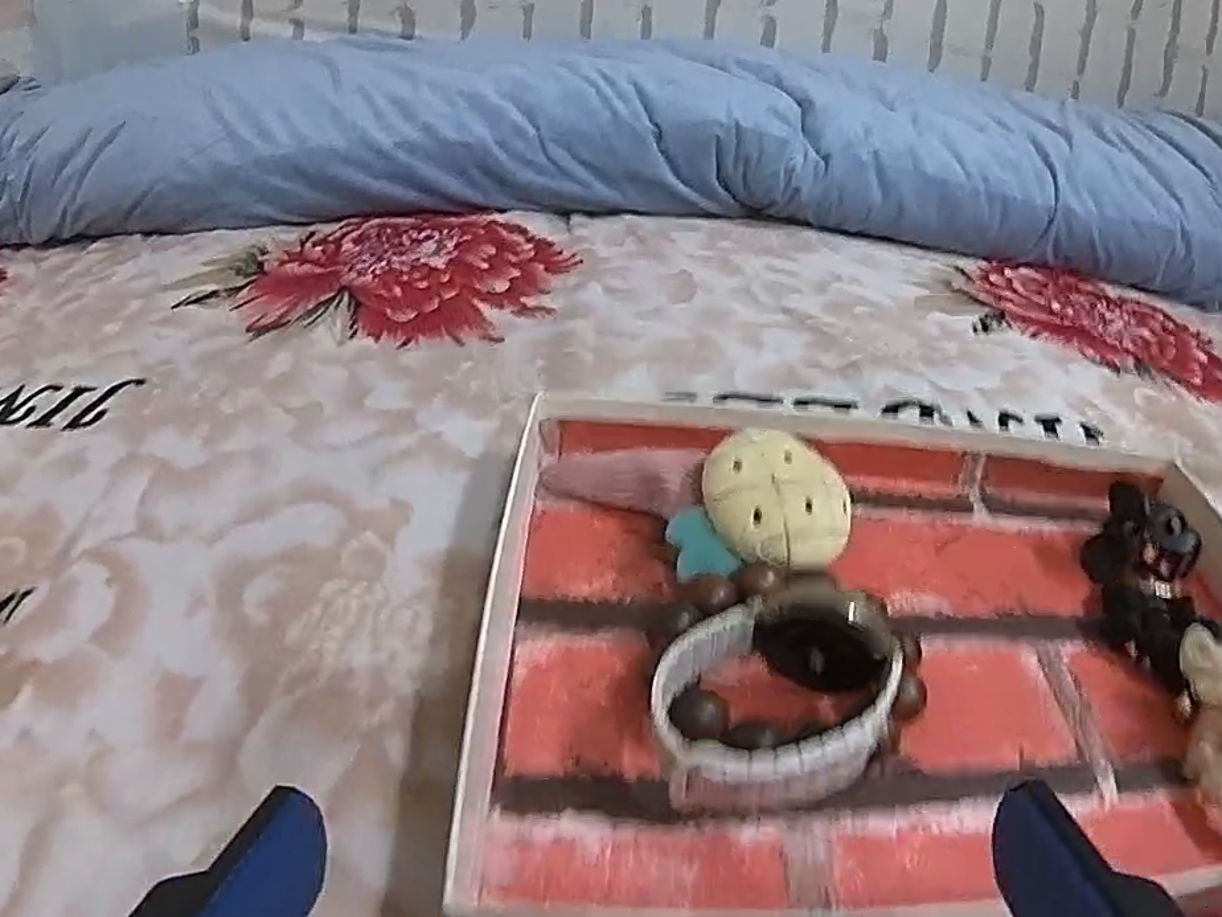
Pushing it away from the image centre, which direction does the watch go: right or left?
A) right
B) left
A
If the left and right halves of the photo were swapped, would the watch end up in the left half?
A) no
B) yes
B
